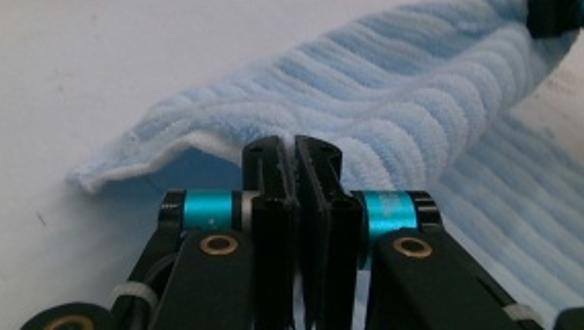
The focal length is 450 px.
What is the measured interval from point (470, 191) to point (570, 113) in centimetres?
15.9

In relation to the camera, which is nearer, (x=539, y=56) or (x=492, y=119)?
(x=492, y=119)

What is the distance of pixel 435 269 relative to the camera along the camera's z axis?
0.067 m

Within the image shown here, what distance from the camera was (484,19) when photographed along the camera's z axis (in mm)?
243

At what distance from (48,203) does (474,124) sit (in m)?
0.184

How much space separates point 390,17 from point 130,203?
170 mm

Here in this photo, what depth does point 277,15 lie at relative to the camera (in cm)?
30.1

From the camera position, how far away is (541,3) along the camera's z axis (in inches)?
9.48

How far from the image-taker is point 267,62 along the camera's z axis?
0.250 meters

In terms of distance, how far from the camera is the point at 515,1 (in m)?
0.246

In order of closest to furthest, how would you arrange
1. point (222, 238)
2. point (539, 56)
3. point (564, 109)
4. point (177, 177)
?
point (222, 238) < point (177, 177) < point (539, 56) < point (564, 109)

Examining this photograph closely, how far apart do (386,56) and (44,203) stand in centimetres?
18.3

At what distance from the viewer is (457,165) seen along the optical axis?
0.844ft

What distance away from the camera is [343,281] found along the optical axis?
0.255 feet

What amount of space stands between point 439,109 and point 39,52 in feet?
0.622

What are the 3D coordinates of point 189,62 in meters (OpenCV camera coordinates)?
(-0.056, -0.056, 0.237)

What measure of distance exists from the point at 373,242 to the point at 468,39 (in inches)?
7.72

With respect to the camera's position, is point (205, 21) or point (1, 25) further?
point (205, 21)

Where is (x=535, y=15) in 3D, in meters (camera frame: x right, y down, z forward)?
(0.127, -0.079, 0.245)

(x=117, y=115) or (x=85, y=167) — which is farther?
(x=117, y=115)

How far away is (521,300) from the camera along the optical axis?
209 millimetres

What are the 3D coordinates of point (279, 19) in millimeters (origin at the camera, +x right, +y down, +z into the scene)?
(-9, -98, 298)

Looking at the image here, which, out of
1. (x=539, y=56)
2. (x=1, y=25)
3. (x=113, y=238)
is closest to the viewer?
(x=113, y=238)
